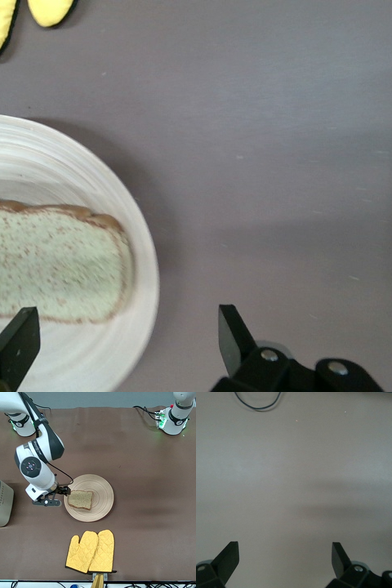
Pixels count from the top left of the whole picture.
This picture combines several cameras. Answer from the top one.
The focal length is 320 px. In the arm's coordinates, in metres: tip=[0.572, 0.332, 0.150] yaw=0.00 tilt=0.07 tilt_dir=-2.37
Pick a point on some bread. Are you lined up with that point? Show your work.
Bread: pixel (49, 262)
Where the gripper would land: (142, 244)
Gap right in the image: about -0.083 m
Gap up in the image: about -0.016 m
Image right, in the arm's axes = (cos(yaw), sin(yaw)) = (cos(0.00), sin(0.00)) = (1.000, 0.000)
Image up, in the arm's axes = (-sin(yaw), cos(yaw)) = (0.000, 1.000)
Move = gap right * image right + gap up * image up = -0.083 * (1.000, 0.000) + (-0.016) * (0.000, 1.000) = (-0.083, -0.016) m
Target = tip + move = (0.572, 0.332) + (-0.083, -0.016) = (0.489, 0.316) m
Length of the move = sqrt((-0.083)^2 + (-0.016)^2) = 0.085 m
Lined up (within 0.02 m)? 0.085 >= 0.02, so no
